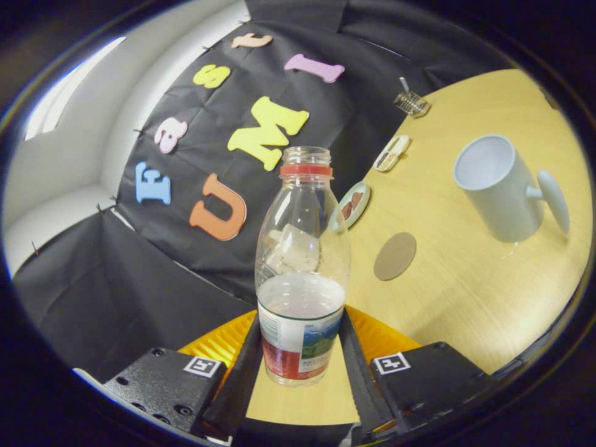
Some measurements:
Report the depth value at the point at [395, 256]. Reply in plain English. I'd estimate 0.303 m.
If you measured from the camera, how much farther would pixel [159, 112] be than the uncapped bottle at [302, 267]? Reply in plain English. Around 0.842 m deeper.
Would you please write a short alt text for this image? Fisheye view of a gripper grasping a clear bottle near a wooden table and colourful letters on black fabric.
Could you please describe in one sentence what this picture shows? A gripper with black and yellow-orange fingers holds a clear, open bottle with a label over a light wooden table, with a pale mug and a few other items nearby and colourful letters on a black cloth behind.
